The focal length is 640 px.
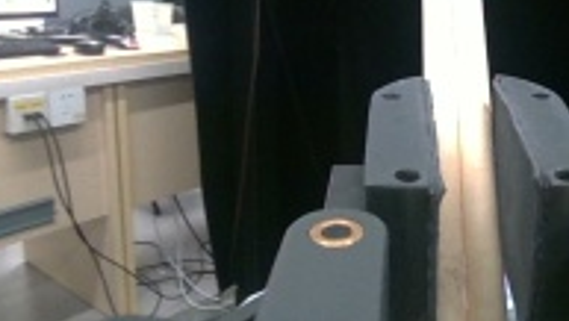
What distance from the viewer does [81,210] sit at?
1717 millimetres

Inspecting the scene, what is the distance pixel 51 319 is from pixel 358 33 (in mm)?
1176

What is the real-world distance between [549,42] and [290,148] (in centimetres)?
73.1

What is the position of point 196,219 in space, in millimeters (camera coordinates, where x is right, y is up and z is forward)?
(-321, -217, 2553)

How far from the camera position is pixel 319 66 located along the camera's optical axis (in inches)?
63.69

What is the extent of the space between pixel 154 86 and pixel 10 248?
0.982m

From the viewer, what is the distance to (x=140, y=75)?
5.638 feet

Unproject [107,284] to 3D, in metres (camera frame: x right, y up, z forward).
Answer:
(-0.459, -0.324, 1.852)

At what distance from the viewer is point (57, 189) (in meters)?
1.659

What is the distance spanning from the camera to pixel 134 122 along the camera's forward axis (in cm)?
175.4

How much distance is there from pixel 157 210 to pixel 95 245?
840mm

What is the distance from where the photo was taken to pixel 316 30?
1589 millimetres

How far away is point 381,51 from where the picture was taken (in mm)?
1504

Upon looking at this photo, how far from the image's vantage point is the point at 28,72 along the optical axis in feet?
5.140

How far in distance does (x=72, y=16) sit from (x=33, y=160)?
1.911 ft

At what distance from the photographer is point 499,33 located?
1.230m

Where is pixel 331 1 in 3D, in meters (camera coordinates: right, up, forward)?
(0.118, 0.397, 1.574)
